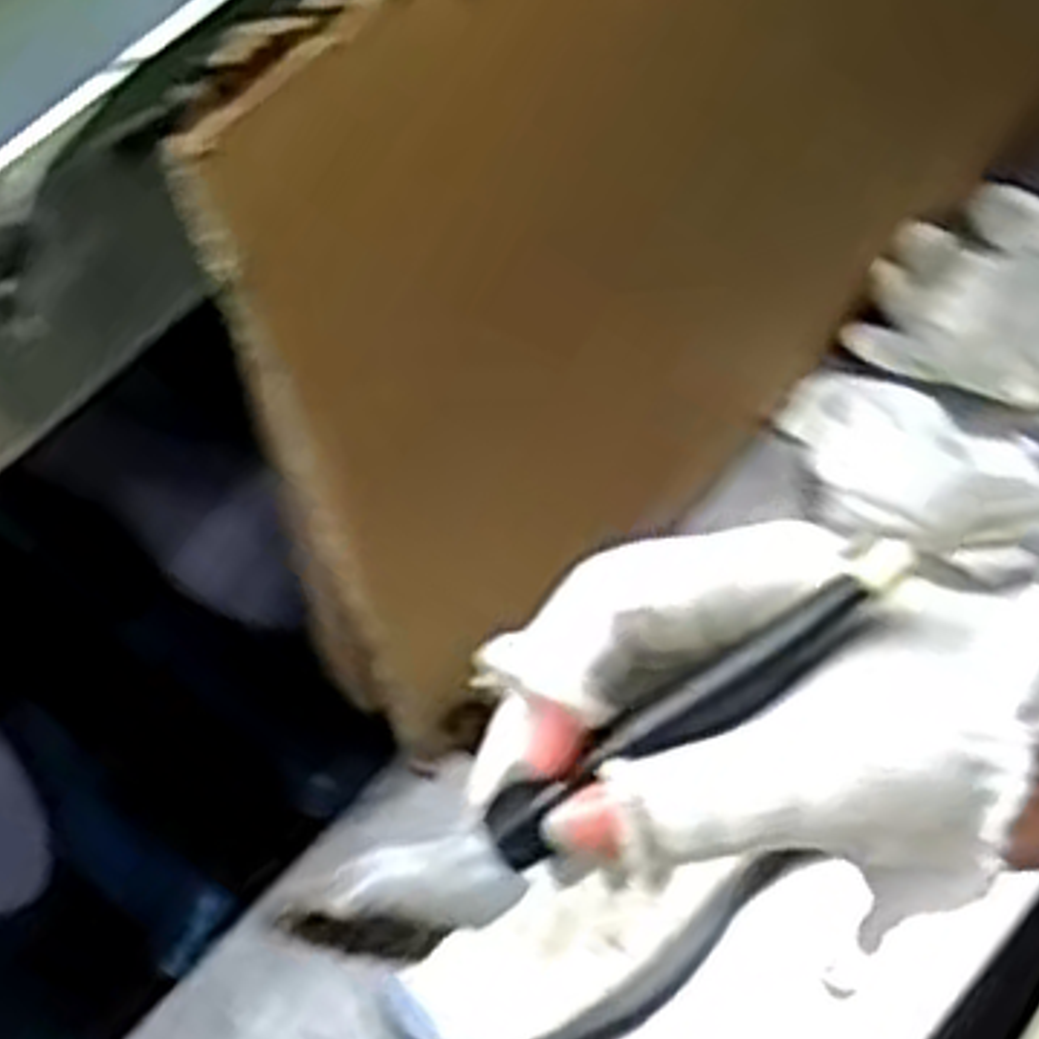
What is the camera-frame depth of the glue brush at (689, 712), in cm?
39.8
